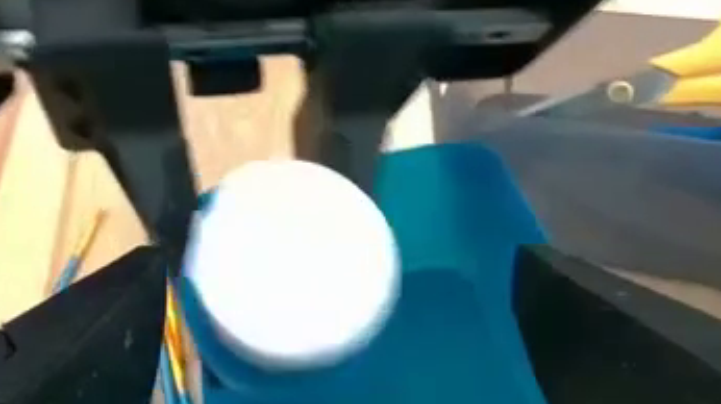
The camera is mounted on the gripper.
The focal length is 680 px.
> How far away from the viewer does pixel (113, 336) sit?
78 millimetres
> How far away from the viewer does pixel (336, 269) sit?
91 millimetres
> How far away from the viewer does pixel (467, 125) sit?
294 millimetres
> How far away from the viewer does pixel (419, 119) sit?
405 millimetres
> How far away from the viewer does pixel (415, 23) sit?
149 millimetres
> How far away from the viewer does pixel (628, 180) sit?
290 millimetres
